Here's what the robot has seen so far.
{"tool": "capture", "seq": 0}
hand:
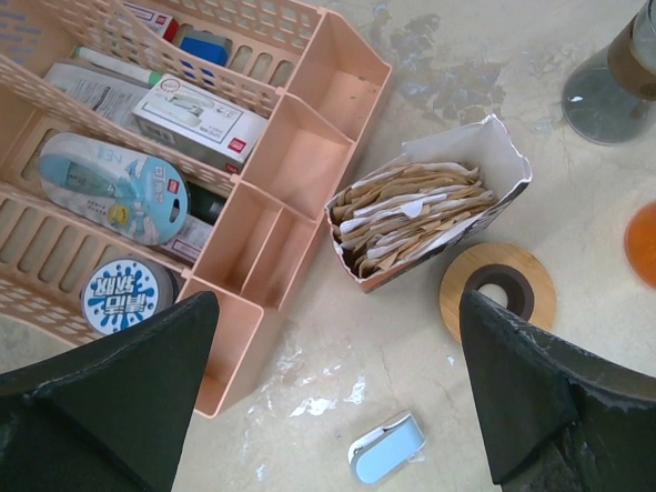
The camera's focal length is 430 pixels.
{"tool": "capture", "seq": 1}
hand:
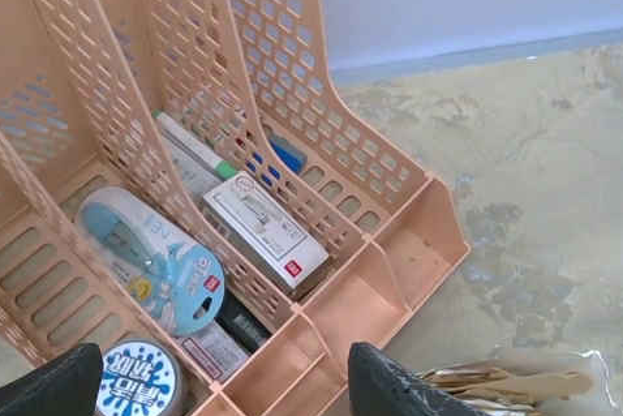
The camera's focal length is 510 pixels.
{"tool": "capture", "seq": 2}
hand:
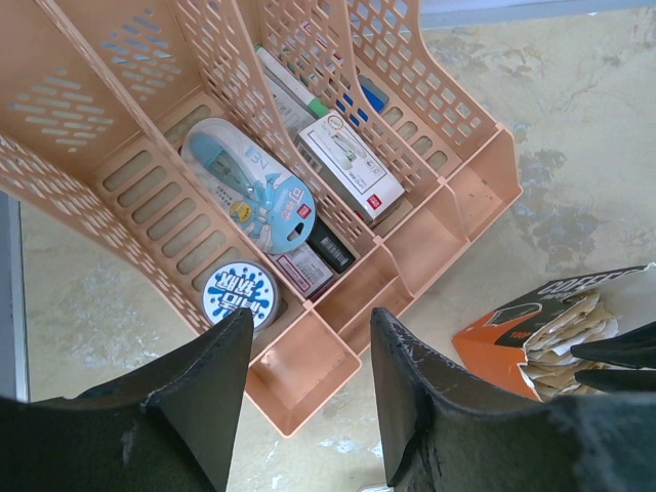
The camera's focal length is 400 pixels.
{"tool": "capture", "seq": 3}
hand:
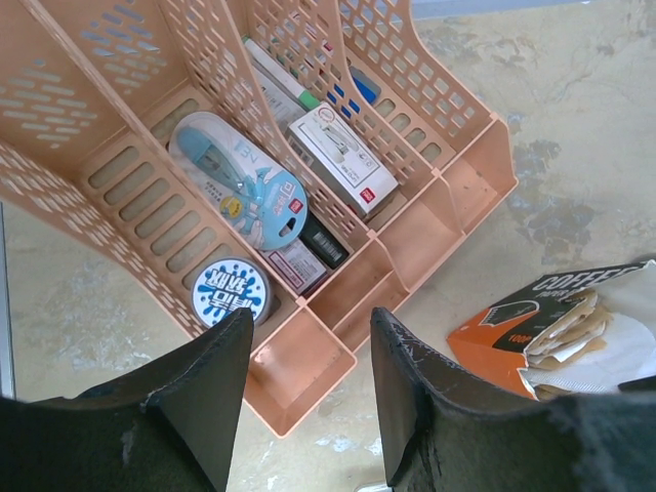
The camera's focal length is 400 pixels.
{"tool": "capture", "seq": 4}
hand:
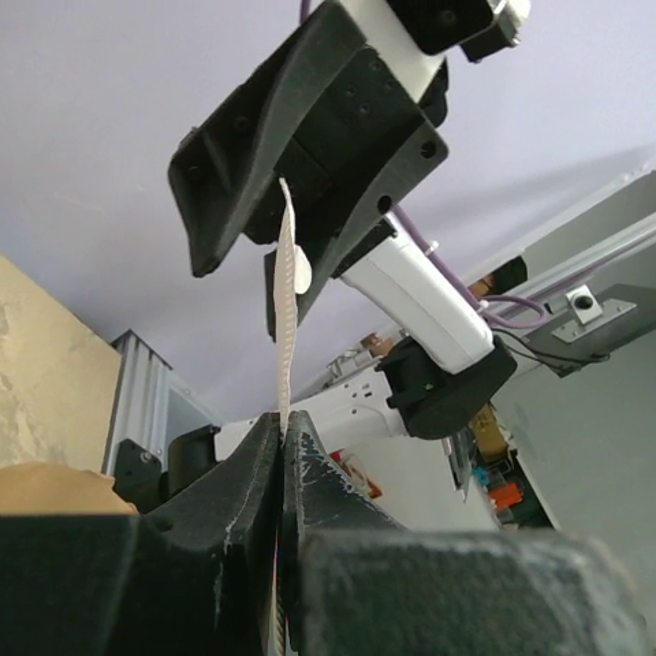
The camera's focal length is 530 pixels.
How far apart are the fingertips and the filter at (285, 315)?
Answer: 1.2in
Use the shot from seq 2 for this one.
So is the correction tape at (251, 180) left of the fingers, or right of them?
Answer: left
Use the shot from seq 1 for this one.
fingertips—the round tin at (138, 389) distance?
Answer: 9.0in
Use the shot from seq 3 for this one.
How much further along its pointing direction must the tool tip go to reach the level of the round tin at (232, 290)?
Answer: 4.5in
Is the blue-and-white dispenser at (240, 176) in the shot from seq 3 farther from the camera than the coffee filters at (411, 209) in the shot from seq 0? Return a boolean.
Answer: true
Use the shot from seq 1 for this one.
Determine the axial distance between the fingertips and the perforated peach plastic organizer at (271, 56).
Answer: 14.5in
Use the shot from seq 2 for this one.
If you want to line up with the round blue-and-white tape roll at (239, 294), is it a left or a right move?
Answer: left
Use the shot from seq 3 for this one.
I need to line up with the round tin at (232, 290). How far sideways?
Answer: left 2.9in
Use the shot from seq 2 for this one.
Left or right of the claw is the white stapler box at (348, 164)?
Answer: right
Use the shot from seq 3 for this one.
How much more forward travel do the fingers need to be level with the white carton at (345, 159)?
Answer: 9.3in
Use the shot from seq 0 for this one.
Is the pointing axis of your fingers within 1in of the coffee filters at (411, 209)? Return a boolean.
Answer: false
